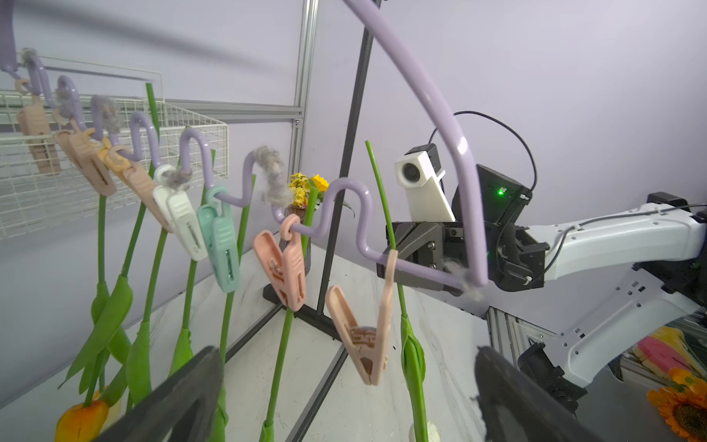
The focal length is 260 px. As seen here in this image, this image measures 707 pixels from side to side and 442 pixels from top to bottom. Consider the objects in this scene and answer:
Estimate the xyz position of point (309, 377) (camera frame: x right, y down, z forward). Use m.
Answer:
(-0.084, 0.281, 0.499)

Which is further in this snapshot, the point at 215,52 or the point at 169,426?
the point at 215,52

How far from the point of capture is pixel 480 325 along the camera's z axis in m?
0.727

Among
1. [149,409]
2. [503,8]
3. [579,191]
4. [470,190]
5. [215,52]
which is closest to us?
[149,409]

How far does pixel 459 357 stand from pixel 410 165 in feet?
1.726

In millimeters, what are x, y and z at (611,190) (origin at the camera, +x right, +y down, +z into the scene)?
(591, -65, 595)

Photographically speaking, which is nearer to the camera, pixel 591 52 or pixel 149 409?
pixel 149 409

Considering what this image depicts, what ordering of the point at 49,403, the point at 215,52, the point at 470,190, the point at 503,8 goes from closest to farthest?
the point at 470,190, the point at 49,403, the point at 215,52, the point at 503,8

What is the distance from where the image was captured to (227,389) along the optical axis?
1.478 feet

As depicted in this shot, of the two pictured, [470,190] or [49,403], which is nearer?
[470,190]

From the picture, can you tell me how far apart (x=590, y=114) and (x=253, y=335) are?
86.1 centimetres

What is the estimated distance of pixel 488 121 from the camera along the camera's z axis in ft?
2.113

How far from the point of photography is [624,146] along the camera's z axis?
564mm

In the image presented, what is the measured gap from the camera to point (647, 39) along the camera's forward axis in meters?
0.503

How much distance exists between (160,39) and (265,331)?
0.545 metres

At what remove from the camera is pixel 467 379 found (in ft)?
1.864

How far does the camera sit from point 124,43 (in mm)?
377

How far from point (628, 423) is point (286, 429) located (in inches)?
27.68

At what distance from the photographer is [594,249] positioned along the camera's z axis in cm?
34.5

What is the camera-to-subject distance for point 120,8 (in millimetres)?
362

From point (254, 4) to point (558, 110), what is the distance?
0.719m

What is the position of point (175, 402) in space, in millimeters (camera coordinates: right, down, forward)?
(-46, 44, 67)

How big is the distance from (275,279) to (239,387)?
1.344ft
